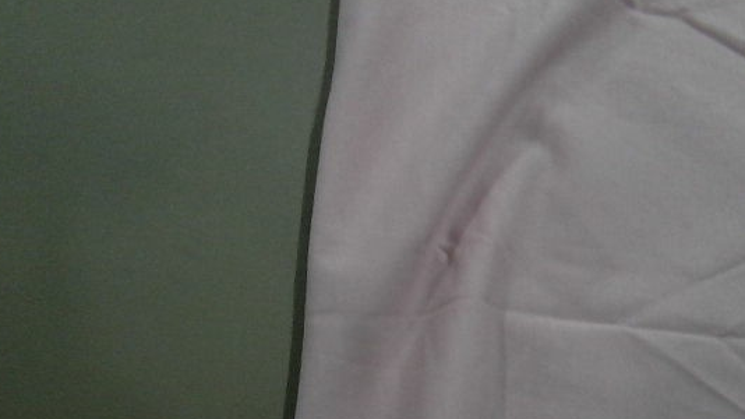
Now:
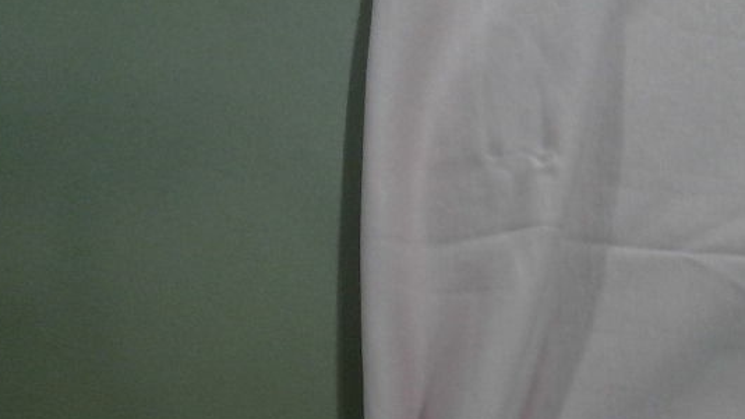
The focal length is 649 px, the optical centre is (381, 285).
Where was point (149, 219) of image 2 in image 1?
[114, 290]
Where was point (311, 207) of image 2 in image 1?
[271, 279]
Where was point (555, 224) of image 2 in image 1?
[502, 298]
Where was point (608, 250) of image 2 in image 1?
[551, 323]
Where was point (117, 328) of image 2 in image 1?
[79, 396]
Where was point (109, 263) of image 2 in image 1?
[73, 331]
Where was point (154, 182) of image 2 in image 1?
[120, 253]
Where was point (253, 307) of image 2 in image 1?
[211, 376]
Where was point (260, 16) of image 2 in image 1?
[227, 97]
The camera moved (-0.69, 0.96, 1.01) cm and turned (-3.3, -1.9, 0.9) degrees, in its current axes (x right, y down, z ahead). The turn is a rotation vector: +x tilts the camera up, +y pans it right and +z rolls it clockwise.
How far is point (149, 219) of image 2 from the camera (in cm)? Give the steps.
In image 1: (114, 290)
Lens distortion: small
Without the rotation = (114, 290) rotated by (3.3, 1.9, -0.9) degrees = (138, 257)
Parallax in y = 257 - 219 = 38 px
Pixels from centre = 257 - 285 = -28 px
Depth = (focal length * move down - pixels from centre * move ahead) / parallax = (649 * 0.96 - (-28) * 1.01) / 38 = (623.04 - (-28.28)) / 38 = 651.32 / 38 = 17.1 cm
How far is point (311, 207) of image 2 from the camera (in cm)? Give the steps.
In image 1: (271, 279)
Lens distortion: small
Without the rotation = (271, 279) rotated by (3.3, 1.9, -0.9) degrees = (292, 243)
Parallax in y = 243 - 207 = 36 px
Pixels from centre = 243 - 285 = -42 px
Depth = (focal length * move down - pixels from centre * move ahead) / parallax = (649 * 0.96 - (-42) * 1.01) / 36 = (623.04 - (-42.42)) / 36 = 665.46 / 36 = 18.5 cm
